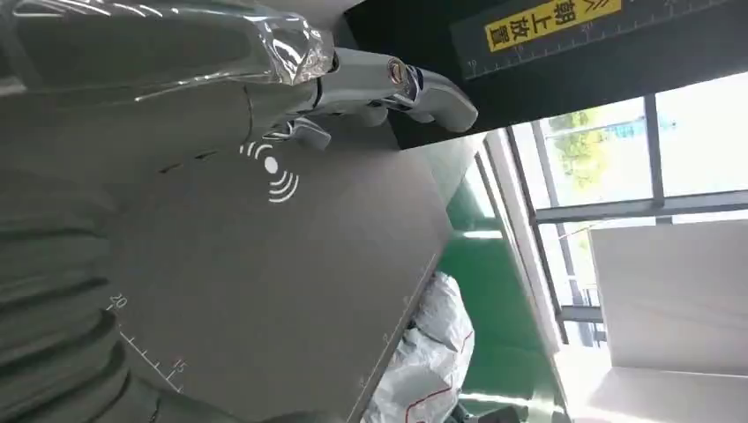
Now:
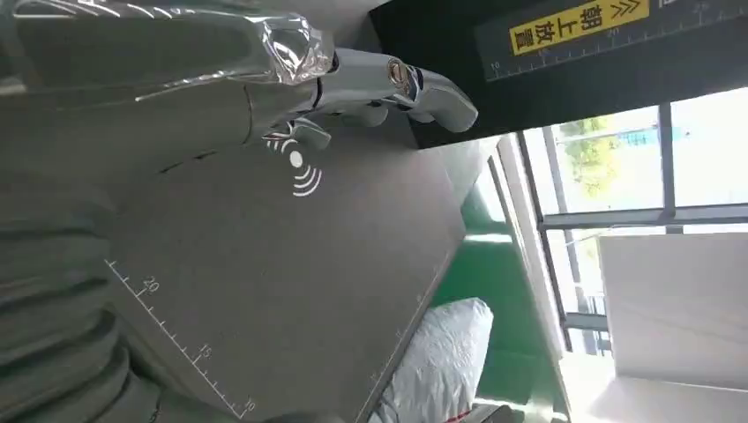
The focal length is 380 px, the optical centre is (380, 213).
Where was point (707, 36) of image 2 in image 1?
[679, 28]
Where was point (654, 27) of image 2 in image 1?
[627, 21]
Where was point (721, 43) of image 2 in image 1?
[693, 35]
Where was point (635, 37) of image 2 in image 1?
[609, 31]
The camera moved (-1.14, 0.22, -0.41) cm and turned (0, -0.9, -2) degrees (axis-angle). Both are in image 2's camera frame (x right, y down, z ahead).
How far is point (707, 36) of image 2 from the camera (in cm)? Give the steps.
In image 1: (679, 28)
Lens distortion: small
With the camera's turn undone = (679, 28) rotated by (0, 0.9, 2) degrees = (695, 36)
Disparity in x = 695 − 707 = -12 px
Pixels from centre = 695 − 380 = 315 px
Depth = (focal length × move right − pixels from centre × move ahead) ÷ disparity = (380 × (-1.14) − 315 × (-0.41)) ÷ (-12) = (-433.2 − (-129.15)) ÷ (-12) = -304.05 ÷ (-12) = 25.3 cm
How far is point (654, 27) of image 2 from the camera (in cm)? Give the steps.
In image 1: (627, 21)
Lens distortion: small
With the camera's turn undone = (627, 21) rotated by (0, 0.9, 2) degrees = (642, 28)
Disparity in x = 642 − 654 = -12 px
Pixels from centre = 642 − 380 = 262 px
Depth = (focal length × move right − pixels from centre × move ahead) ÷ disparity = (380 × (-1.14) − 262 × (-0.41)) ÷ (-12) = (-433.2 − (-107.42)) ÷ (-12) = -325.78 ÷ (-12) = 27.1 cm
